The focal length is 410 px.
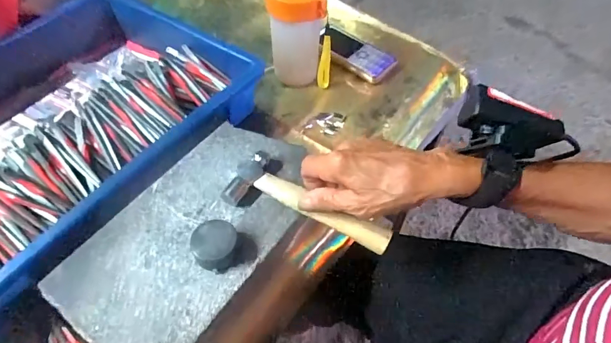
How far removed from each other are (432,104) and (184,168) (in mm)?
345

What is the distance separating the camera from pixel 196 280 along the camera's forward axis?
0.333 m

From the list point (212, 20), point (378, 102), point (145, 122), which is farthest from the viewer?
point (212, 20)

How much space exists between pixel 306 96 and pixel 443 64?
21.9cm

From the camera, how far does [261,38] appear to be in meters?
0.645

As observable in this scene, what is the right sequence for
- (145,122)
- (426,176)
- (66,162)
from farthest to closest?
(145,122) > (66,162) > (426,176)

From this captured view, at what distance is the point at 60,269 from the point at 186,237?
0.336ft

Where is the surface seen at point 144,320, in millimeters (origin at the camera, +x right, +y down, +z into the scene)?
(-122, 113, 312)

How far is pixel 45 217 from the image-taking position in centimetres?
36.6

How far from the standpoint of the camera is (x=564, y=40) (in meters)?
1.364

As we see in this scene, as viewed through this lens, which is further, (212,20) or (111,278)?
(212,20)

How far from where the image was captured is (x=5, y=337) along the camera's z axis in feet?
1.070

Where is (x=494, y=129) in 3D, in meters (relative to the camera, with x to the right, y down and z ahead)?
(0.138, -0.031, 0.300)

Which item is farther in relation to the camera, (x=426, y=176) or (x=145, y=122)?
(x=145, y=122)

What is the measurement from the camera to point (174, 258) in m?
0.345

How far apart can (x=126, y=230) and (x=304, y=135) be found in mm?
234

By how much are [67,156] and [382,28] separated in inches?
18.34

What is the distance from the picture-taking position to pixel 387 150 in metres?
0.326

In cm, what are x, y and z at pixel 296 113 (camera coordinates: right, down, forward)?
(-1.2, -7.5, 53.1)

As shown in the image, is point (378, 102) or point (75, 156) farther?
point (378, 102)

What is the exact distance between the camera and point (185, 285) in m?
0.331

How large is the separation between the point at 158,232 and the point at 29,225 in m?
0.116

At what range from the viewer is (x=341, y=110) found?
1.766ft
